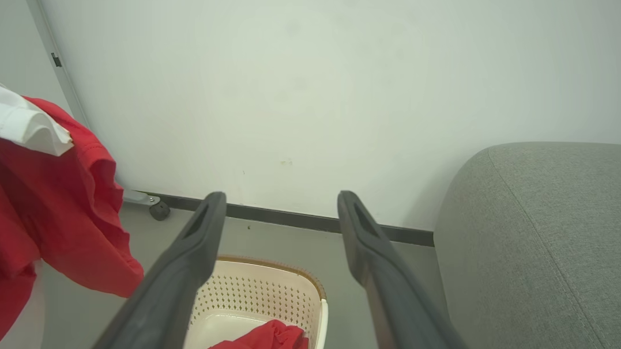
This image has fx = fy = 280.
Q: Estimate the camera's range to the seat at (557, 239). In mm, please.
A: 302 mm
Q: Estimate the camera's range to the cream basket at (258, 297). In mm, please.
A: 557 mm
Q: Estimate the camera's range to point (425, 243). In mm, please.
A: 736 mm
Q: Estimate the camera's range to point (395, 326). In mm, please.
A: 62 mm
